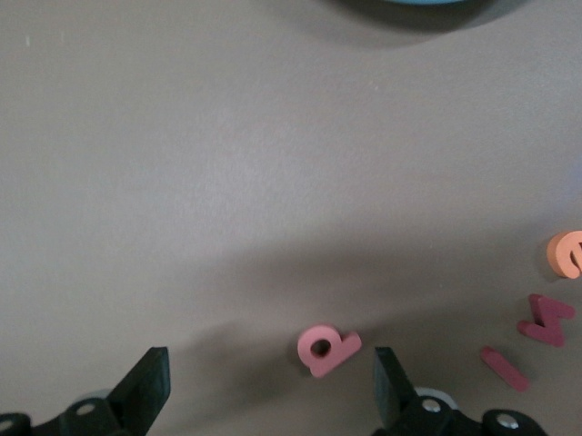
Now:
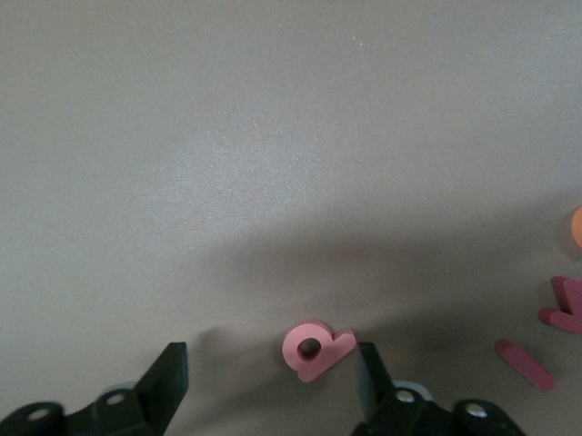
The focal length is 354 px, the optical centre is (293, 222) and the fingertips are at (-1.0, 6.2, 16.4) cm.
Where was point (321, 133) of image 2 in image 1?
[339, 162]
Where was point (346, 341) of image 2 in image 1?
[352, 343]
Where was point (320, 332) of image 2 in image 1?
[331, 334]
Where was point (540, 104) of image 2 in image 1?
[524, 148]
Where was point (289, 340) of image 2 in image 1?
[303, 340]
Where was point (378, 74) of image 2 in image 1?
[390, 114]
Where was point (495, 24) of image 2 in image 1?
[489, 78]
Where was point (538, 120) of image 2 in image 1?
[523, 161]
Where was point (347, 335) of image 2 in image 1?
[354, 338]
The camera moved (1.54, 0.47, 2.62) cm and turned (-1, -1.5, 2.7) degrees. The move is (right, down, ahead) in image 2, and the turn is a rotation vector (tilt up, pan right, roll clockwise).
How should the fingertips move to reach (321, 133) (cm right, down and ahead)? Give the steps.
In image 1: (339, 162)
Lens distortion: small
Corrected for the turn = (339, 162) rotated by (1, 1.5, -2.7) degrees = (346, 153)
Disparity in x = 346 − 321 = 25 px
Pixels from centre = 346 − 293 = 53 px
Depth = (focal length × move right − pixels from centre × move ahead) ÷ disparity = (354 × 1.54 − 53 × 2.62) ÷ 25 = (545.16 − 138.86) ÷ 25 = 406.3 ÷ 25 = 16.3 cm
Right of the camera = (x − centre x) × depth ÷ focal length = (321 − 293) × 16.3 ÷ 354 = 1.3 cm
Down from the camera = (y − centre y) × depth ÷ focal length = (133 − 222) × 16.3 ÷ 354 = -4.1 cm
Offset = (right, down, depth) − fingertips = (1.3, -4.1, 16.3) − (-1.0, 6.2, 16.4) = (2.3, -10.3, -0.1) cm
Between the fingers? no
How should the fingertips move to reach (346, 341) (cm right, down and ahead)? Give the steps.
In image 1: (352, 343)
Lens distortion: small
Corrected for the turn = (352, 343) rotated by (1, 1.5, -2.7) degrees = (367, 334)
Disparity in x = 367 − 346 = 21 px
Pixels from centre = 367 − 293 = 74 px
Depth = (focal length × move right − pixels from centre × move ahead) ÷ disparity = (354 × 1.54 − 74 × 2.62) ÷ 21 = (545.16 − 193.88) ÷ 21 = 351.28 ÷ 21 = 16.7 cm
Right of the camera = (x − centre x) × depth ÷ focal length = (346 − 293) × 16.7 ÷ 354 = 2.5 cm
Down from the camera = (y − centre y) × depth ÷ focal length = (341 − 222) × 16.7 ÷ 354 = 5.6 cm
Offset = (right, down, depth) − fingertips = (2.5, 5.6, 16.7) − (-1.0, 6.2, 16.4) = (3.5, -0.6, 0.3) cm
Between the fingers? maybe
